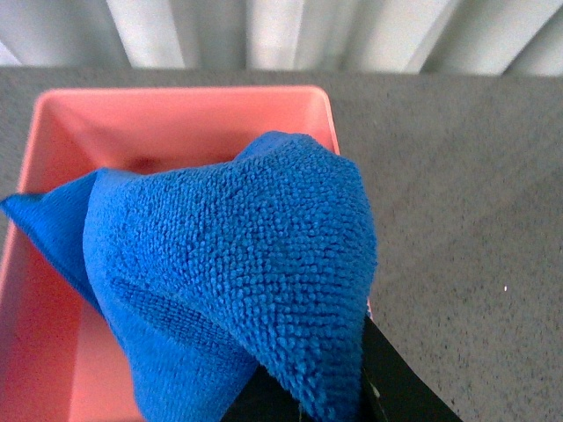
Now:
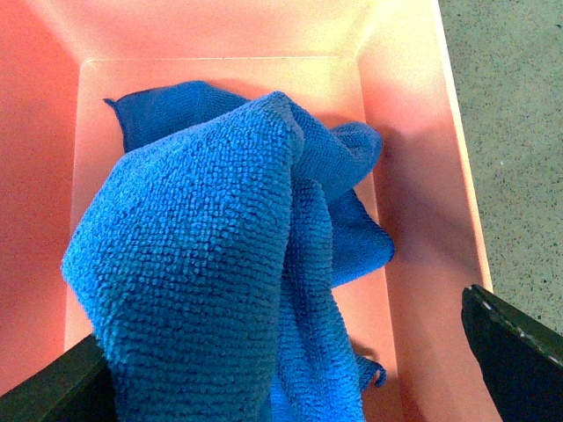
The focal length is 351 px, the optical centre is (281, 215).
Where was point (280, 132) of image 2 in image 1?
moved
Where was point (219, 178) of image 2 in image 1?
moved
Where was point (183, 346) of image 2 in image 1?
moved
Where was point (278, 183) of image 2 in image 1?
moved
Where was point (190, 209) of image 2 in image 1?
moved
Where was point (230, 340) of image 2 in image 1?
moved
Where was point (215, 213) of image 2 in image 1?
moved
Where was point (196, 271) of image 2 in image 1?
moved
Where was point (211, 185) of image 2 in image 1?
moved
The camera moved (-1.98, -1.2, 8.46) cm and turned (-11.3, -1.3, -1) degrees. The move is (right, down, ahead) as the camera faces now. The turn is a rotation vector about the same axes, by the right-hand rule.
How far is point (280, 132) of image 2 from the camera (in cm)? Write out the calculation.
Match in image 1: it moved, so can't triangulate
Depth by eye ≈ 9.6 cm
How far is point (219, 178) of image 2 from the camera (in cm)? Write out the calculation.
Match in image 1: it moved, so can't triangulate
Depth by eye ≈ 8.7 cm
